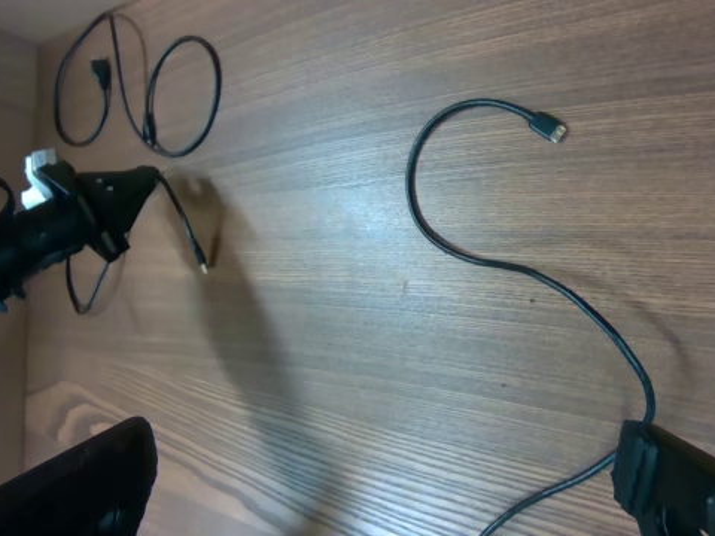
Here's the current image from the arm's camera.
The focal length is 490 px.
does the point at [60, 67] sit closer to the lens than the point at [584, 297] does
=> no
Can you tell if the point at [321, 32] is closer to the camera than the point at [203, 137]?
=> yes
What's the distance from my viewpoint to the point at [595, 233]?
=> 34.6 cm
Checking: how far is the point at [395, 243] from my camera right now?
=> 44.4 cm
